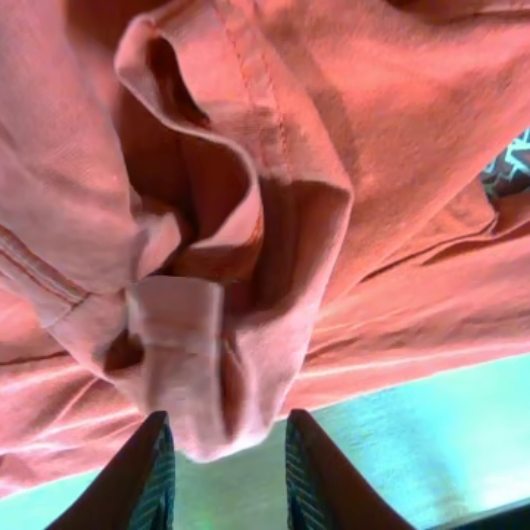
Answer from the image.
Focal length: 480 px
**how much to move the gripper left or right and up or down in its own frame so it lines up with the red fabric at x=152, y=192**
left 0.022m and up 0.031m

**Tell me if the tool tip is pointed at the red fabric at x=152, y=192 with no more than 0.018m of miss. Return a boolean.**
false

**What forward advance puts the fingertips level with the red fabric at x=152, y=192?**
about 0.059m

